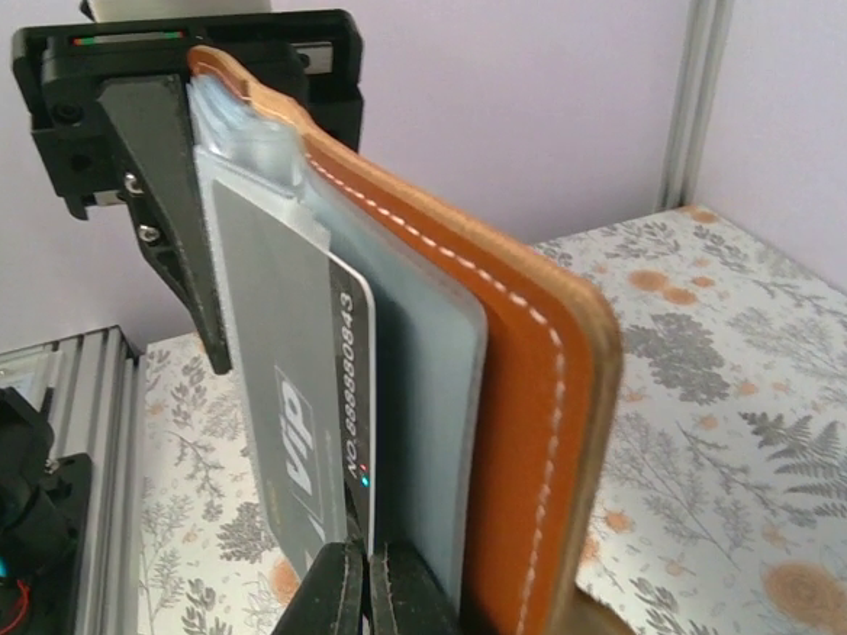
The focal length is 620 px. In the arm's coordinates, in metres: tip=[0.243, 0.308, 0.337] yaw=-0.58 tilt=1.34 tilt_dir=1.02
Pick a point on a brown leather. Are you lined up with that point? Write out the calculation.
Brown leather: pixel (553, 334)
Going straight down, the gripper lands at: (374, 574)
Error right in the picture ≈ 0.024 m
Error up in the picture ≈ -0.005 m, after correcting for the viewing angle (in raw pixels, the point is above the landing spot)
Picture right, in the arm's axes = (cos(yaw), sin(yaw)) = (cos(-0.58), sin(-0.58)) = (0.836, -0.548)
Picture up, in the arm's axes = (-sin(yaw), cos(yaw)) = (0.548, 0.836)
Move = error right * picture right + error up * picture up = 0.024 * (0.836, -0.548) + (-0.005) * (0.548, 0.836) = (0.017, -0.017) m
New position = tip + move = (0.243, 0.308) + (0.017, -0.017) = (0.260, 0.291) m
Length of the move = sqrt(0.017^2 + (-0.017)^2) = 0.024 m
Lined up (within 0.02 m)? 0.024 >= 0.02, so no
